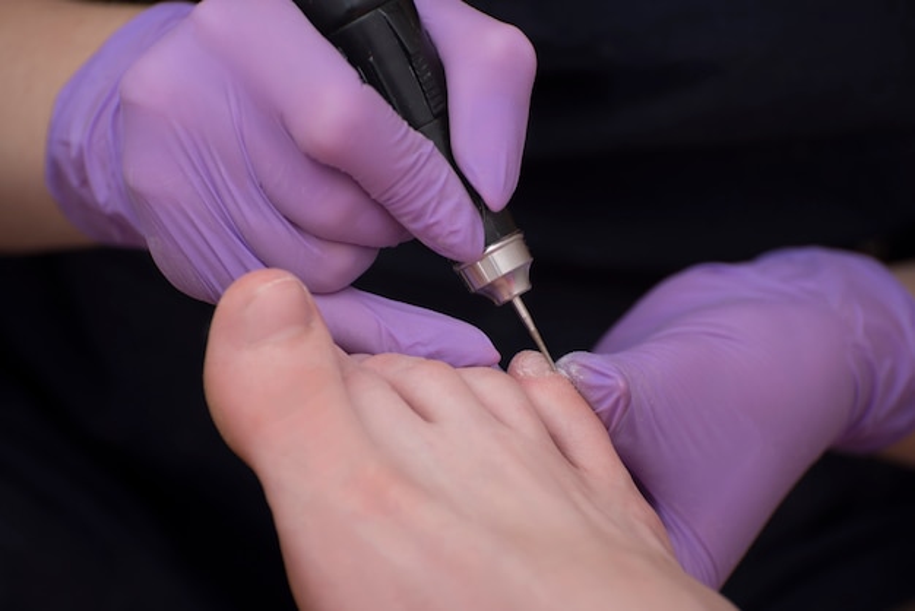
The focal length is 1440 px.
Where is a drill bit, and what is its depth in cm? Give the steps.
Position in the image: (532, 329)
Opposite edges: (515, 297), (554, 370)
Span in the image = √((554 − 515)² + (370 − 297)²) = 83 px
Actual span ≈ 1.9 cm
Depth = focal length × actual span ÷ span in the image = 1440 × 1.9 ÷ 83 = 33.0 cm
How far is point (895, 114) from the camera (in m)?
0.434
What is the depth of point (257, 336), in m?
0.290
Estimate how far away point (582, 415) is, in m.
0.327
